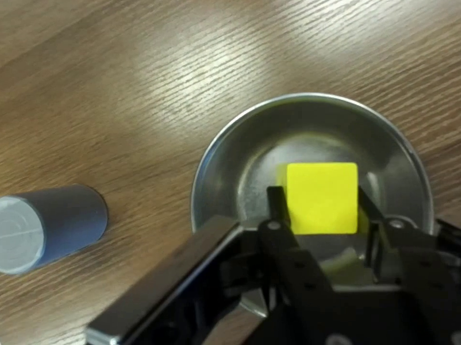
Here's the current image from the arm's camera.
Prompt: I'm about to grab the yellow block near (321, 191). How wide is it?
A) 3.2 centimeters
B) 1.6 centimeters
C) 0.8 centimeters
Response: A

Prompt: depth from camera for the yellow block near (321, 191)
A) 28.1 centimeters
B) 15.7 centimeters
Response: B

